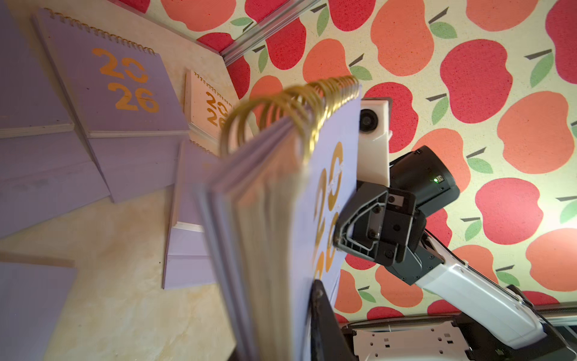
Along the viewing direction, how far away is pixel (446, 291) in mm? A rough figure will do. Use a full sentence.
Answer:
Pixel (446, 291) is at a depth of 264 mm.
Distance of pixel (414, 197) from the lens in mm? A rough figure will do. Use a full sentence.
Answer:
In this image, the depth of pixel (414, 197) is roughly 194 mm.
When you look at this picture and think about how far things are from the camera, which would you say is nearer, pixel (465, 236) or pixel (163, 282)? Use a full sentence.
Answer:
Of pixel (163, 282) and pixel (465, 236), the one nearer the lens is pixel (163, 282).
what is distance of pixel (75, 26) to the camera
(in mm) A rough figure will do. Use a full sentence.
Answer:
Measured from the camera, pixel (75, 26) is 250 mm away.
Estimate the distance from the camera to pixel (370, 291). (in mm) A rough figure will do. Use a full sentence.
Answer:
In camera coordinates, pixel (370, 291) has a depth of 730 mm.
depth of pixel (502, 248)
(in mm) A rough figure will do. Use a full sentence.
Answer:
Pixel (502, 248) is at a depth of 576 mm.
Compute the norm of the vector from pixel (414, 197) to pixel (446, 291). (in mm) A rough figure will do. Use a full sentence.
Answer:
In the real scene, pixel (414, 197) and pixel (446, 291) are separated by 166 mm, point to point.
